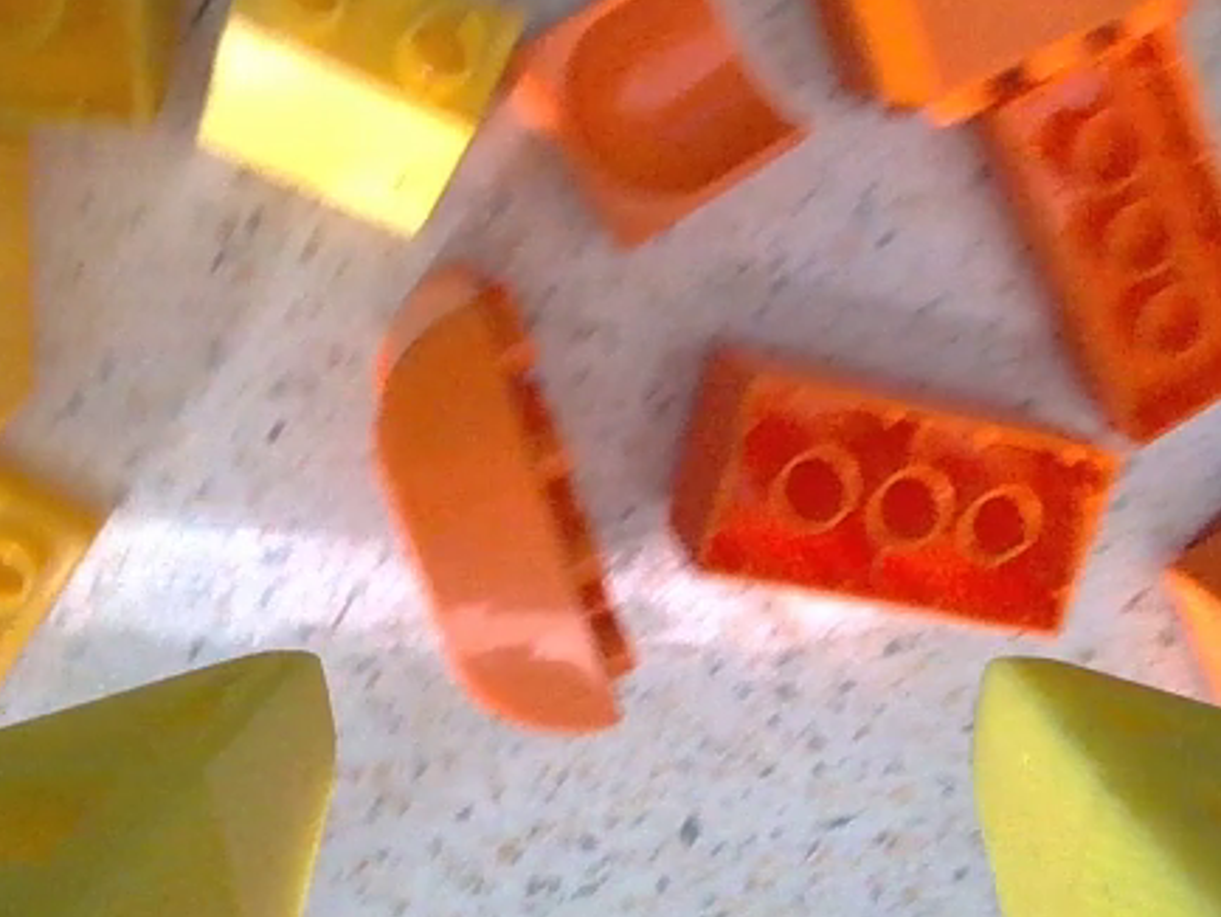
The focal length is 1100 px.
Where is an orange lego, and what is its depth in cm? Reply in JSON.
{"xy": [820, 479], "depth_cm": 16.5}
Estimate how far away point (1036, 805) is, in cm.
8.0
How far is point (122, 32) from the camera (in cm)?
13.1
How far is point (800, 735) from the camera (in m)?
0.196
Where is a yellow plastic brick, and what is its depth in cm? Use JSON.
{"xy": [358, 71], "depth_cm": 12.9}
